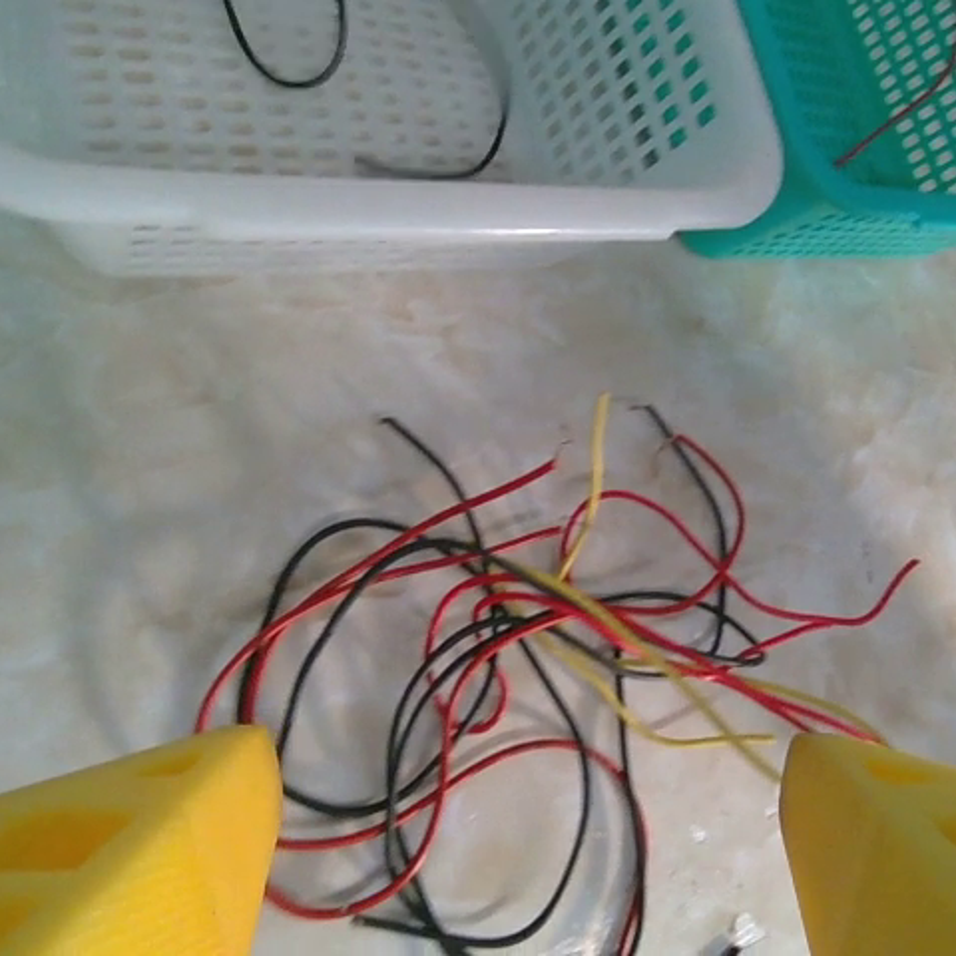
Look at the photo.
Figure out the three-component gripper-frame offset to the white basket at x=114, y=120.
Left: 0.148 metres, up: 0.067 metres and forward: 0.234 metres
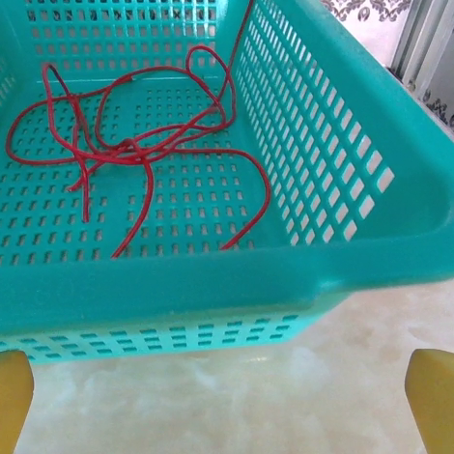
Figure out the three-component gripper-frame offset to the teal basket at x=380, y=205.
Right: 0.059 metres, up: 0.019 metres and forward: 0.059 metres
